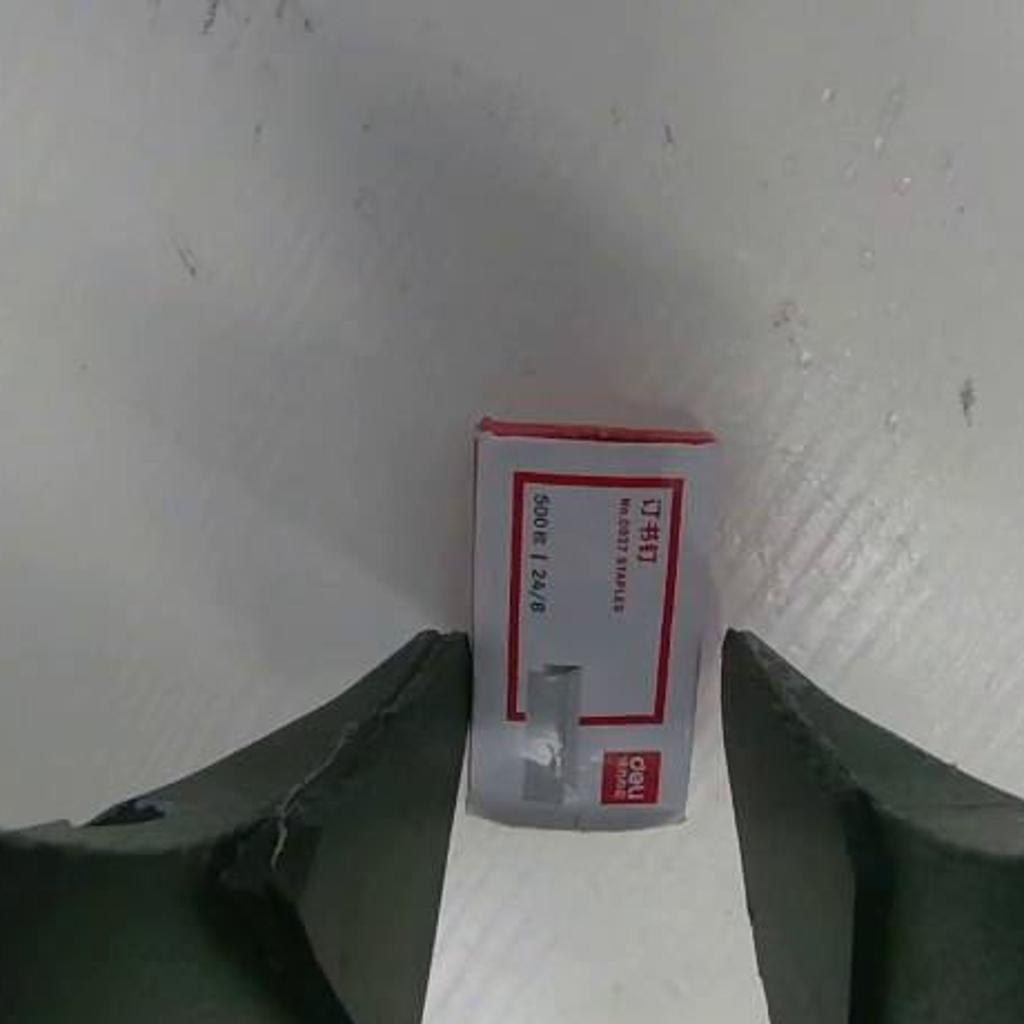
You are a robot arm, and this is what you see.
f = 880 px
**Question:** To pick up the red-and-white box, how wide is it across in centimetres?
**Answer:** 3.7 cm.

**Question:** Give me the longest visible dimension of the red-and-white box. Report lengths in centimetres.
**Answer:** 6.8 cm.

